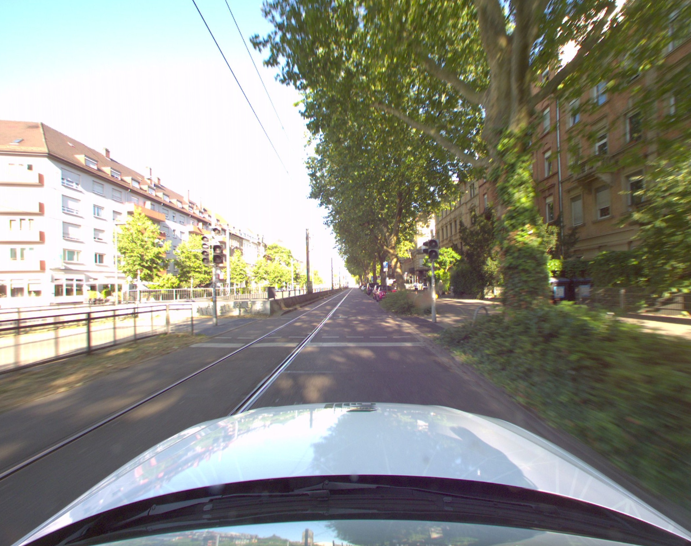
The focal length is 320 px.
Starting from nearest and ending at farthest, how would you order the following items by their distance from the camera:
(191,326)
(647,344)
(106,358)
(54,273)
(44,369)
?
(647,344) < (44,369) < (106,358) < (191,326) < (54,273)

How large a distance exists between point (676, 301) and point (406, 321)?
9611mm

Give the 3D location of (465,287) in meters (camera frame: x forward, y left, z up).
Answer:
(25.98, -9.86, -1.18)

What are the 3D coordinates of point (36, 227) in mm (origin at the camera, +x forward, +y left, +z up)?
(32070, 31148, 4479)

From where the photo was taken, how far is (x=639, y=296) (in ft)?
36.8

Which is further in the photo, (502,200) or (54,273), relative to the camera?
(54,273)

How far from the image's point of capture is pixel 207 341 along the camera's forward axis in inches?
316

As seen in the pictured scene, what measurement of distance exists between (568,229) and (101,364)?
88.6ft

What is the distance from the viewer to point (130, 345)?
6.96 metres

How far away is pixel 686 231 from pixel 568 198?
1639cm

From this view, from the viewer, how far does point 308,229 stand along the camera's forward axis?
3114cm

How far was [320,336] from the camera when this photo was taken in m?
8.60

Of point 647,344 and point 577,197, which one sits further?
point 577,197

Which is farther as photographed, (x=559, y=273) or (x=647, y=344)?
(x=559, y=273)

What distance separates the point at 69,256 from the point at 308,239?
27.1 meters

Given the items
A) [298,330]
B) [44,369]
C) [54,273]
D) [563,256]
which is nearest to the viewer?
[44,369]

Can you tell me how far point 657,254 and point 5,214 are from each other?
4918 cm

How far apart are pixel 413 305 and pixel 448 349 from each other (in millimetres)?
8876

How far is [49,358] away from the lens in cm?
573

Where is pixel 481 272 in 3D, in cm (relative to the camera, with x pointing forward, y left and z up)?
(2251, -968, 5)

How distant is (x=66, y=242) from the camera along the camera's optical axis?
34.3 m

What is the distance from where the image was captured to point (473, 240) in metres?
22.3

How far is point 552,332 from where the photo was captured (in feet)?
13.4
